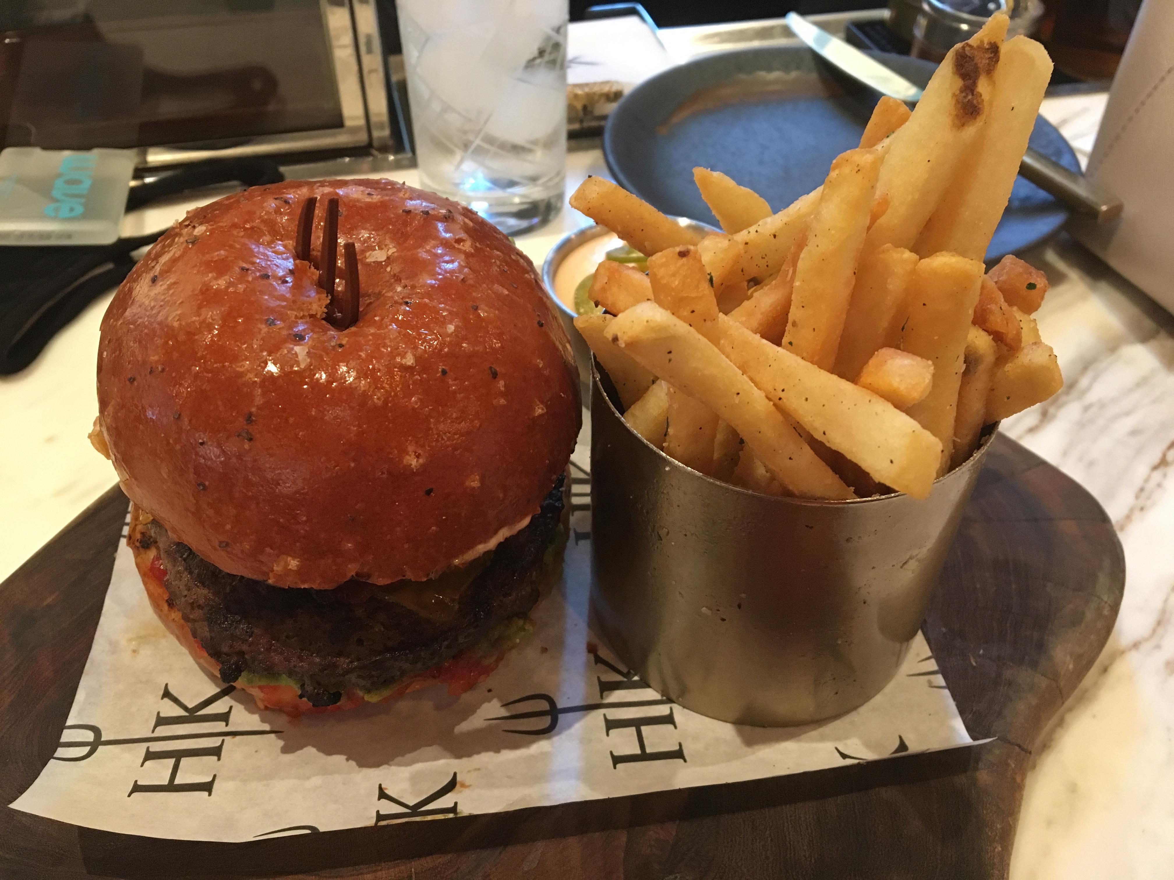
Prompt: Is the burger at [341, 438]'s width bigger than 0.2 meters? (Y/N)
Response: N

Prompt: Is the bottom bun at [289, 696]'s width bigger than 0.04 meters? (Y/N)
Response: Y

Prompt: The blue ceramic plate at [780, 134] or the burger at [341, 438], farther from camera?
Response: The blue ceramic plate is further.

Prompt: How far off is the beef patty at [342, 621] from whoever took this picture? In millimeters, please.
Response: Depth: 262 millimeters.

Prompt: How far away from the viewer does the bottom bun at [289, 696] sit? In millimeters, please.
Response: The camera is 268 millimeters from the bottom bun at [289, 696].

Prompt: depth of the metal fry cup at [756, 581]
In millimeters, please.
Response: I'd say 243 millimeters.

